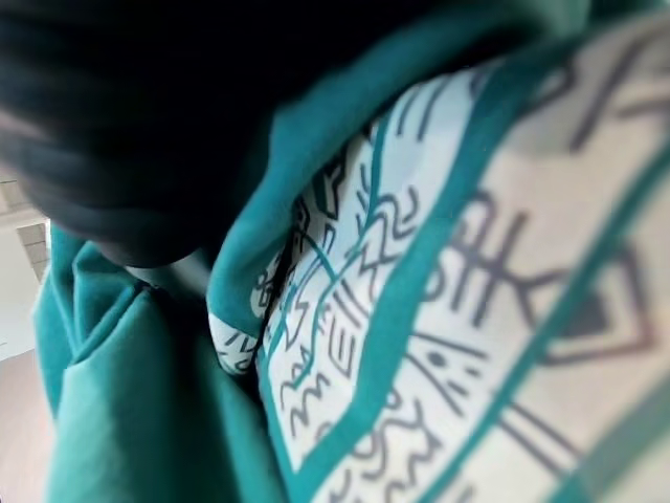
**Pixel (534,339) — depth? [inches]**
1.5 in

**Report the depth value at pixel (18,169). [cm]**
6.2 cm

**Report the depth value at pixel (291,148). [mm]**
61 mm

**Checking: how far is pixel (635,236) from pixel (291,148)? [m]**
0.050 m

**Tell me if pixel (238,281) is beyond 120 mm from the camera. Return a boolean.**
false

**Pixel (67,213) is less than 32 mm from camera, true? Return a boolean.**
false

